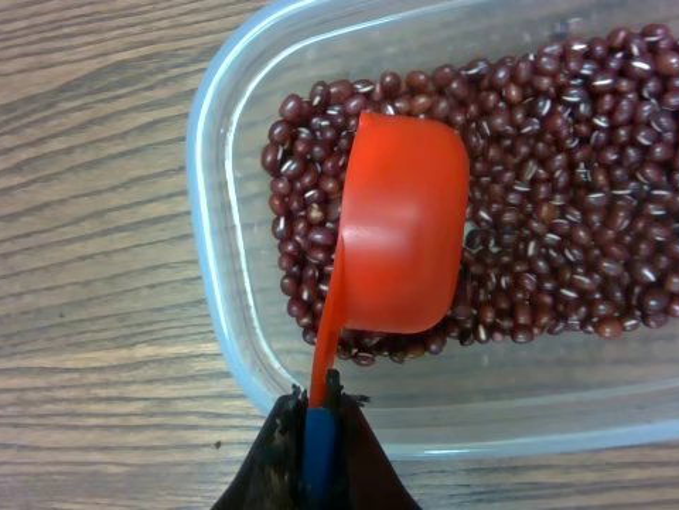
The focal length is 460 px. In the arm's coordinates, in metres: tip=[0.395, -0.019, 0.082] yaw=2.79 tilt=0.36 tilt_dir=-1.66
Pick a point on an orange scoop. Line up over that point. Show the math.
Orange scoop: at (398, 254)
Going straight down, the gripper lands at: (347, 347)
Gap right in the picture: about 0.014 m
Gap up in the picture: about 0.034 m
Picture right, in the arm's axes = (cos(yaw), sin(yaw)) = (cos(2.79), sin(2.79)) = (-0.939, 0.344)
Picture up, in the arm's axes = (-sin(yaw), cos(yaw)) = (-0.344, -0.939)
Move = gap right * picture right + gap up * picture up = 0.014 * (-0.939, 0.344) + 0.034 * (-0.344, -0.939) = (-0.025, -0.027) m
New position = tip + move = (0.395, -0.019) + (-0.025, -0.027) = (0.370, -0.046) m
Distance to move = sqrt((-0.025)^2 + (-0.027)^2) = 0.037 m
Lined up already (within 0.02 m)? 0.037 >= 0.02, so no
